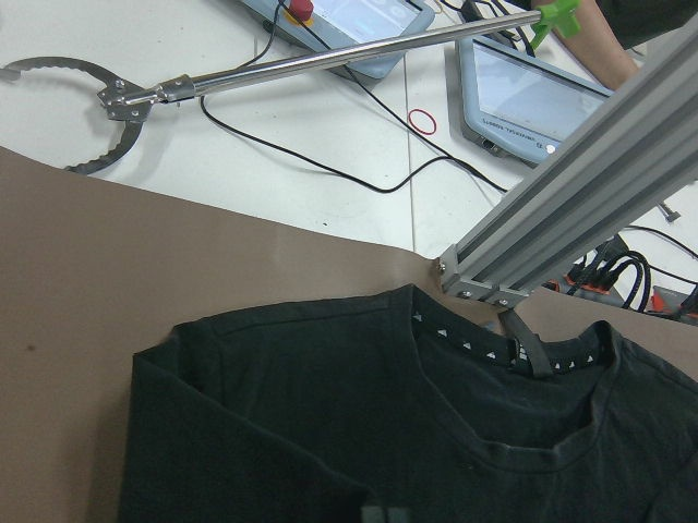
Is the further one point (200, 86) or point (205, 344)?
point (200, 86)

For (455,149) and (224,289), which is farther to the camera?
(455,149)

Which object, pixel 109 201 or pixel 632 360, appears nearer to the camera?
pixel 109 201

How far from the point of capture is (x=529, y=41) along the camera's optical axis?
84.2 centimetres

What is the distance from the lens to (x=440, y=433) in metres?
0.318

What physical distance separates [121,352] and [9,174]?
5.15 inches

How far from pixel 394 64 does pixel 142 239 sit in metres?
0.443

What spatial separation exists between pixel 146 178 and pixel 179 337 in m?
0.230

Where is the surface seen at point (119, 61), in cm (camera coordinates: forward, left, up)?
(51.6, 23.4, 20.7)

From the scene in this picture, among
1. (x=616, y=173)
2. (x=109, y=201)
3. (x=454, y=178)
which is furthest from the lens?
(x=454, y=178)

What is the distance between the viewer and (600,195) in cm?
28.2

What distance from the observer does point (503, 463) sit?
0.323 meters

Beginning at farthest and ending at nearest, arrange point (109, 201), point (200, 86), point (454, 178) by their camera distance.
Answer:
point (454, 178) → point (200, 86) → point (109, 201)

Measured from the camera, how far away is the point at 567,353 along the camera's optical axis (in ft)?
1.288

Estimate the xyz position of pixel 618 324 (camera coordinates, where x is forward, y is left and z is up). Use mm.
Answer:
(440, -234, -52)

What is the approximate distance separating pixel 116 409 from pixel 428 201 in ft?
1.356

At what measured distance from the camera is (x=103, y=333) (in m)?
0.278

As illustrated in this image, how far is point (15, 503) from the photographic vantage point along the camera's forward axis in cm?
22.7

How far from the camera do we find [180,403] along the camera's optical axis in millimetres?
243

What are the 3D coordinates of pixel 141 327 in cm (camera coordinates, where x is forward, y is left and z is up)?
(28.7, 11.8, -3.6)

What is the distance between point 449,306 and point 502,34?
1.968 feet

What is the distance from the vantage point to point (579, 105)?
76.9 cm

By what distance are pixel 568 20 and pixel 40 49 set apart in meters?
0.726
